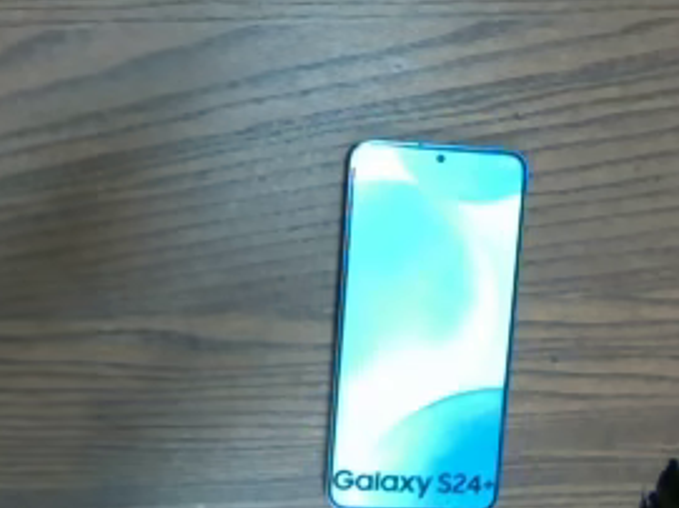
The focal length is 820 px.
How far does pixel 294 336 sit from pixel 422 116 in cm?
10.8

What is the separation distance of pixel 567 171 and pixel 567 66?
0.147 feet

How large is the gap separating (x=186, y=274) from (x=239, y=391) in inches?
2.18

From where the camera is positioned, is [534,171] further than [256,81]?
Yes

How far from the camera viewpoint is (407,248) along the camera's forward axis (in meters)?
0.34

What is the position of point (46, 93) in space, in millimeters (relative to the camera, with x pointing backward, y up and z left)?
(-320, 65, 120)

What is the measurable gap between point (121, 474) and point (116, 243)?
0.10 metres

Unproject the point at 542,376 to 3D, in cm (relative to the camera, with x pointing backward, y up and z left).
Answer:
(-37.0, -5.4, -8.8)

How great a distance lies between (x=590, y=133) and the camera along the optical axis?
0.36 metres

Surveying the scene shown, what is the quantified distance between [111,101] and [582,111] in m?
0.20

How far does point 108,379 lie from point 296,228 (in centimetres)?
10.1

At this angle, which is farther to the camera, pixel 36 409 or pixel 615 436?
pixel 615 436

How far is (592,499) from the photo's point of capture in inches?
14.99

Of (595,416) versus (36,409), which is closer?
(36,409)

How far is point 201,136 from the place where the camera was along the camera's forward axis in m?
0.33

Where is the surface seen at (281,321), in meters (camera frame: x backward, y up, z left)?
(-0.347, -0.029, 0.025)

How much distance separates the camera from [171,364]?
0.34m

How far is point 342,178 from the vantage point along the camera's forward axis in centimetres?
34.5

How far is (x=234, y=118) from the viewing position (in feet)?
1.10

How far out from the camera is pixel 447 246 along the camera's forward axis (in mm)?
348

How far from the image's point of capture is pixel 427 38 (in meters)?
0.35
